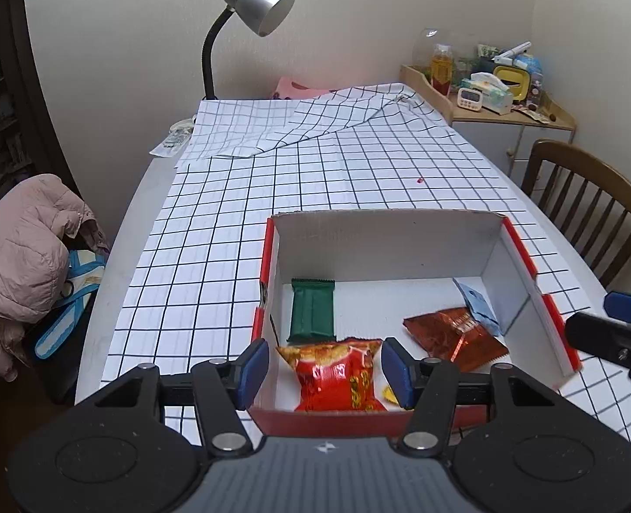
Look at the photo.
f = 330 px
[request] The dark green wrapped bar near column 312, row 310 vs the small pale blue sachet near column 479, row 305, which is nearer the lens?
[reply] small pale blue sachet
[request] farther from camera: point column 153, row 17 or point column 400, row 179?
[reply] point column 153, row 17
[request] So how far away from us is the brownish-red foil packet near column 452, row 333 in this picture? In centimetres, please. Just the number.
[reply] 29.8
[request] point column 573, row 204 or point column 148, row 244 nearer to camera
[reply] point column 148, row 244
